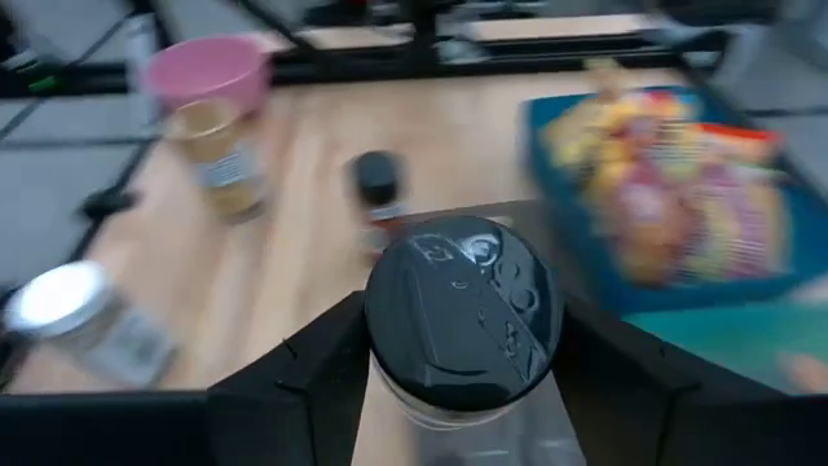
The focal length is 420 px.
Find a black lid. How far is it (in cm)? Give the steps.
Position in the image: (463, 310)
Opposite edges: (366, 314), (562, 314)
Apparent size = 562 - 366 = 196 px
Actual size ≈ 4.0 cm
Distance = focal length · actual size / apparent size = 420 · 4.0 / 196 = 8.6 cm
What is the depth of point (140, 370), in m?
0.303
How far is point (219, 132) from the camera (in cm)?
35.7
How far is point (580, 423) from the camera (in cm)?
8.6
